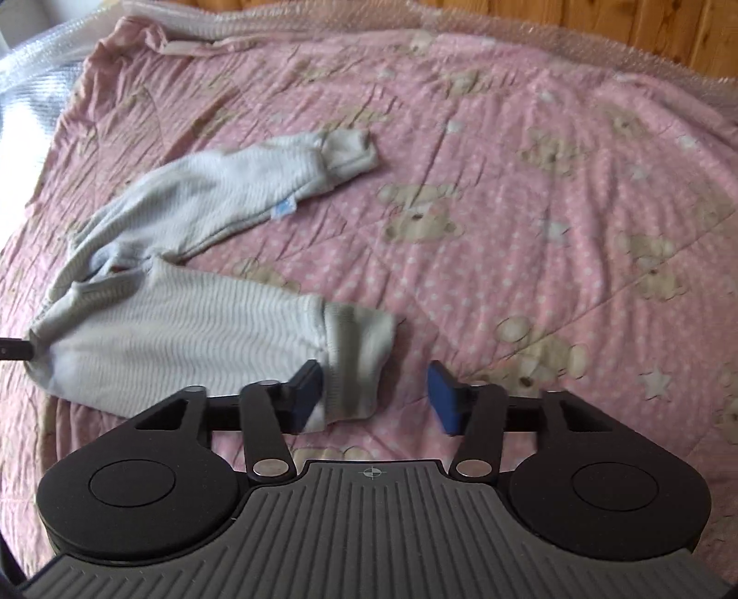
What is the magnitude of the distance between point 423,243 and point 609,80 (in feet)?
1.09

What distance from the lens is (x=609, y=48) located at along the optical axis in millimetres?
264

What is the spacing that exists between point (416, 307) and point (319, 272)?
6.5 cm

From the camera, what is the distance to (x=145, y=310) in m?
0.22

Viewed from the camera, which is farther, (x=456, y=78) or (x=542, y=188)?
(x=456, y=78)

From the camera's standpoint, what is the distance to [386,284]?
20.4 cm

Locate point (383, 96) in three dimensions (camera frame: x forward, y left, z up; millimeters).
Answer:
(304, -7, 190)

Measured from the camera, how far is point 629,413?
0.14m

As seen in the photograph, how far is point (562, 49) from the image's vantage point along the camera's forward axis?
297 mm

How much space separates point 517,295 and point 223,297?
0.18 meters

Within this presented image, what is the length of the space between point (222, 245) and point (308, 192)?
0.08m

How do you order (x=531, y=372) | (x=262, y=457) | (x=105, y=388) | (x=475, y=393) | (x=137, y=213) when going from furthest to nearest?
1. (x=137, y=213)
2. (x=105, y=388)
3. (x=531, y=372)
4. (x=475, y=393)
5. (x=262, y=457)

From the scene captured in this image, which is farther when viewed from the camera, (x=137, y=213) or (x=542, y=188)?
(x=137, y=213)

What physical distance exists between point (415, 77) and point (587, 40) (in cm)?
22.7

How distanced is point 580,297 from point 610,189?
0.359 ft

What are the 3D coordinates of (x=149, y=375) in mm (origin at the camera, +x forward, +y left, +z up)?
(192, 154, -59)

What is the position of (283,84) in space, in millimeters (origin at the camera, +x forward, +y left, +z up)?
(345, 110, 241)

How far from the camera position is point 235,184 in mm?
266

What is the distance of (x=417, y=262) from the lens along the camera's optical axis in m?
0.21

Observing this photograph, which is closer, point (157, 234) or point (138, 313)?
point (138, 313)

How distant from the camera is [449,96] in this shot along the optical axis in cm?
29.2

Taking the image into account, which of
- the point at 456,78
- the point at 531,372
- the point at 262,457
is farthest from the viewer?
the point at 456,78

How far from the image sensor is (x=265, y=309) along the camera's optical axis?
0.20 m
